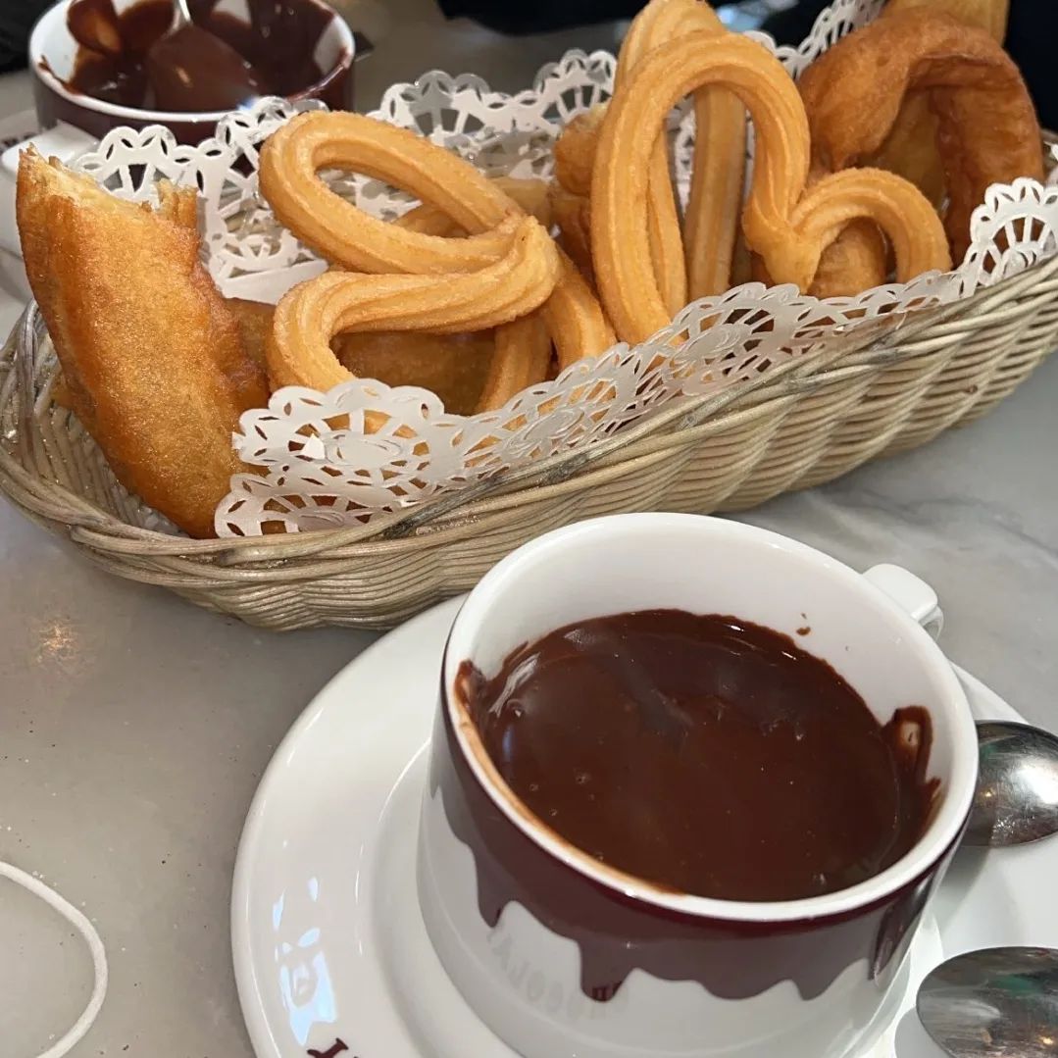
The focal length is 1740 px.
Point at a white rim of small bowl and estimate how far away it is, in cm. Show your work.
Position in the image: (718, 907)
Edges: (446, 648), (963, 822)
Size in pixels = √((963 - 446)² + (822 - 648)²) = 545 px
Actual size ≈ 8.6 cm
Depth = focal length × actual size / size in pixels = 1740 × 8.6 / 545 = 27.5 cm
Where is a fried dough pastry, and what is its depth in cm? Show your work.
Position in the image: (137, 336)
Edges: (32, 152), (211, 533)
Size in pixels = √((211 - 32)² + (533 - 152)²) = 421 px
Actual size ≈ 9.0 cm
Depth = focal length × actual size / size in pixels = 1740 × 9.0 / 421 = 37.2 cm
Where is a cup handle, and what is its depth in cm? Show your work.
Position in the image: (909, 594)
Edges: (872, 566), (942, 626)
Size in pixels = √((942 - 872)² + (626 - 566)²) = 92 px
Actual size ≈ 1.8 cm
Depth = focal length × actual size / size in pixels = 1740 × 1.8 / 92 = 34.0 cm
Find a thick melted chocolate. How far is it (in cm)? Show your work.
Position in the image: (705, 754)
Edges: (459, 682), (929, 814)
Size in pixels = √((929 - 459)² + (814 - 682)²) = 488 px
Actual size ≈ 8.3 cm
Depth = focal length × actual size / size in pixels = 1740 × 8.3 / 488 = 29.6 cm
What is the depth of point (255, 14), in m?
0.53
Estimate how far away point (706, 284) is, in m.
0.44
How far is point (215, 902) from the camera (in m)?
0.35
